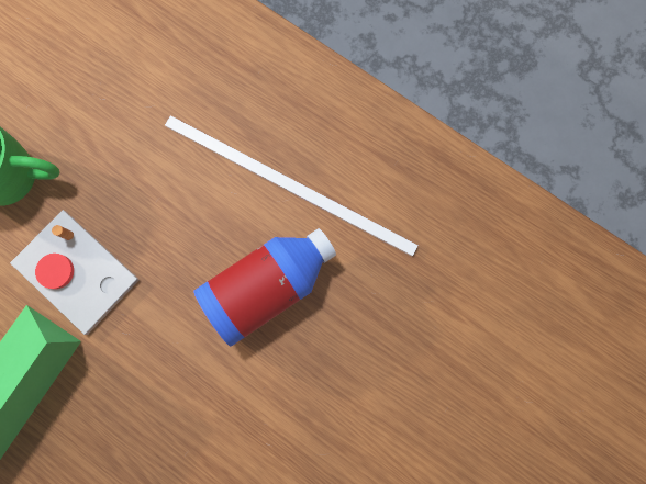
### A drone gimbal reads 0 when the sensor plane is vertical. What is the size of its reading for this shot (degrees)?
80 deg

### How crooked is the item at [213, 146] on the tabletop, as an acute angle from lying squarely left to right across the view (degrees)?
28 deg

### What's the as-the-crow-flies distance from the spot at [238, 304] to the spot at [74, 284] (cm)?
17 centimeters

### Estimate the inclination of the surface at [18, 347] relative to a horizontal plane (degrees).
46 deg

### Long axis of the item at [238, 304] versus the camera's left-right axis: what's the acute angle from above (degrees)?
34 deg

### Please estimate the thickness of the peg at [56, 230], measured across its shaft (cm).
1 centimeter

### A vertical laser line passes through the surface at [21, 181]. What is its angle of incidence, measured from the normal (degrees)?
83 deg

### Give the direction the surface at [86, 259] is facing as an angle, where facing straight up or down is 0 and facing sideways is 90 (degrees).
0 deg

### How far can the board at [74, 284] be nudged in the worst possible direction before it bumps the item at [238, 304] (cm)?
6 centimeters

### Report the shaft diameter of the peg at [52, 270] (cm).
3 centimeters

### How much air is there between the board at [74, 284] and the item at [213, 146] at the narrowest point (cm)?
13 centimeters

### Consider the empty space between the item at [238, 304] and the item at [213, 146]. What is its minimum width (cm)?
3 centimeters

